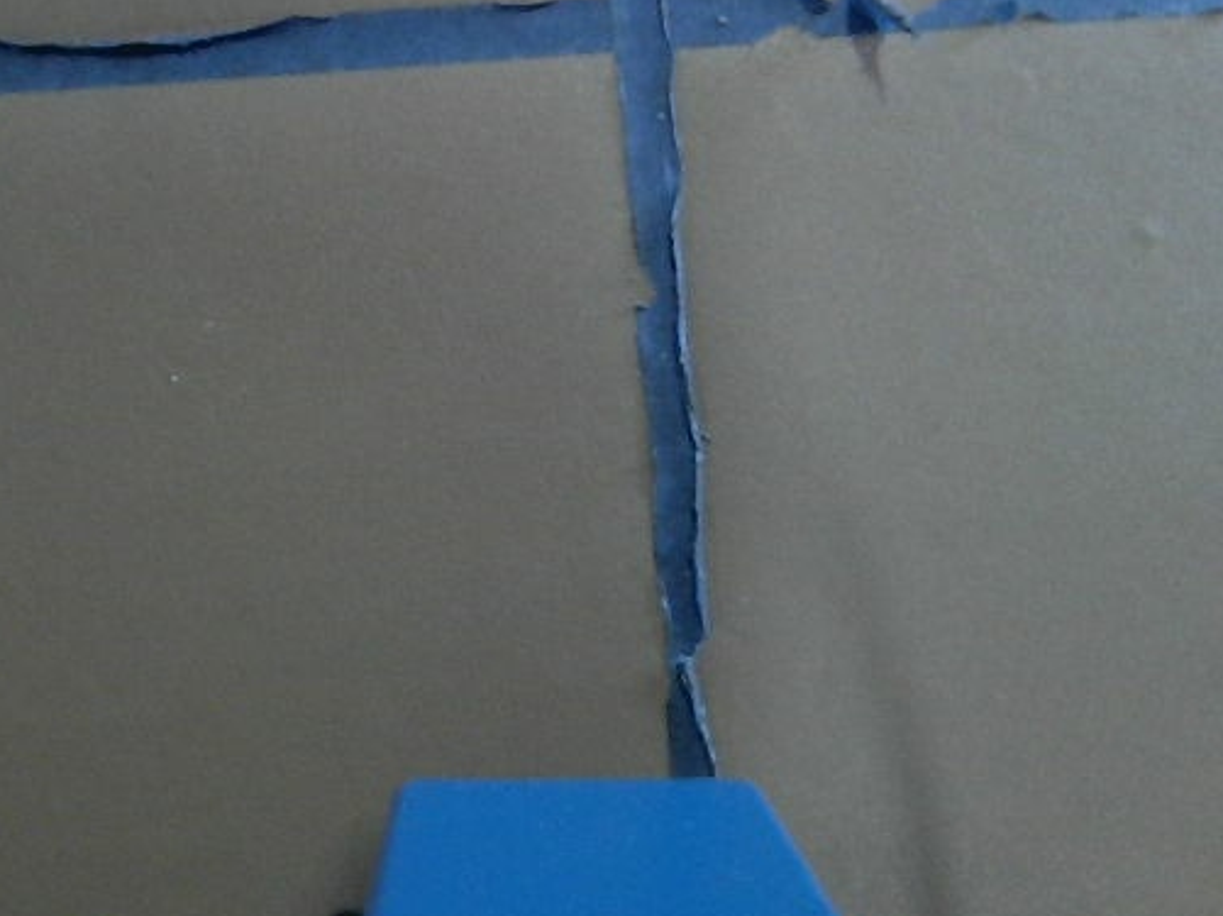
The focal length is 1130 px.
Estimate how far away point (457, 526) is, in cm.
19.5
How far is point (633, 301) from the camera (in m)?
0.20
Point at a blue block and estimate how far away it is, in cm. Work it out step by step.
Position in the image: (689, 865)
Edges: (384, 865), (806, 865)
Apparent size = 806 - 384 = 422 px
Real size ≈ 4.9 cm
Distance = focal length * real size / apparent size = 1130 * 4.9 / 422 = 13.1 cm
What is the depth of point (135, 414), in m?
0.20
